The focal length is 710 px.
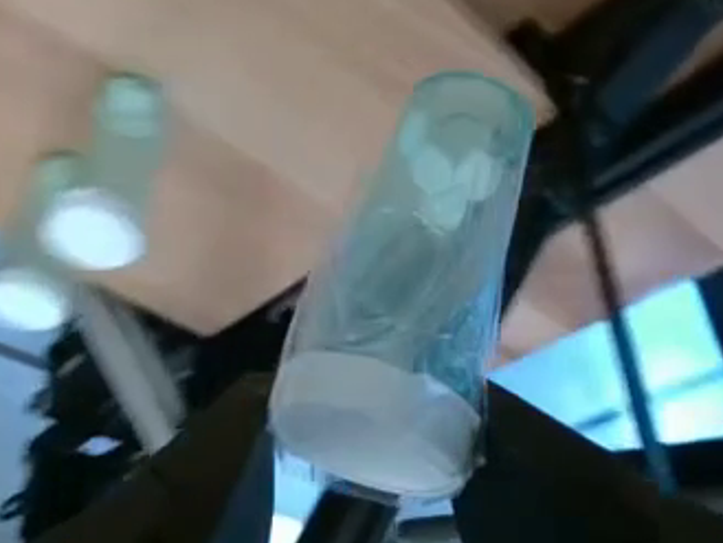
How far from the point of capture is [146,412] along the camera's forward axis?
330mm

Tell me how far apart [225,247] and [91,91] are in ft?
0.30

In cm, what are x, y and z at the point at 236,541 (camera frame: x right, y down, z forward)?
(-1.3, 2.7, 7.0)

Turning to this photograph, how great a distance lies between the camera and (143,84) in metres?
0.23

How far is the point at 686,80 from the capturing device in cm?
26.8

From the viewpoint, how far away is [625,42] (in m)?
0.25

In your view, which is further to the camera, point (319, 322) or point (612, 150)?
point (612, 150)

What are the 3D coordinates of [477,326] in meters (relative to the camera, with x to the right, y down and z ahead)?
(0.015, 0.007, 0.098)

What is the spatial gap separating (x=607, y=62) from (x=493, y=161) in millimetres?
160

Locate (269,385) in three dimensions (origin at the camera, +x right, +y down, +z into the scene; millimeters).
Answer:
(-13, 15, 95)

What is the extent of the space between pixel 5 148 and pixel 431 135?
0.20m

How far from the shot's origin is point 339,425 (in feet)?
0.29

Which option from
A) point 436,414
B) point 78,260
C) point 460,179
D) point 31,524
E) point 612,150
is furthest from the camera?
point 31,524

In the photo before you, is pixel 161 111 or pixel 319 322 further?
pixel 161 111

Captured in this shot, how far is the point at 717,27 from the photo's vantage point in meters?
0.26

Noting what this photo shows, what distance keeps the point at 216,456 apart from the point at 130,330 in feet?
0.91

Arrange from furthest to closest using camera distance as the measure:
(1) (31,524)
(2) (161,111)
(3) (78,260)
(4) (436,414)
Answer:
(1) (31,524) > (2) (161,111) > (3) (78,260) > (4) (436,414)

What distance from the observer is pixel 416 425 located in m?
0.09

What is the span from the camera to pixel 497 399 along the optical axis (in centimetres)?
9.4

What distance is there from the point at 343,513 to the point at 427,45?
0.18m

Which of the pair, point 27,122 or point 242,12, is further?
point 27,122

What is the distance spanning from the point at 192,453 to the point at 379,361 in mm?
26

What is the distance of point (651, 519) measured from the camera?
6.4 centimetres
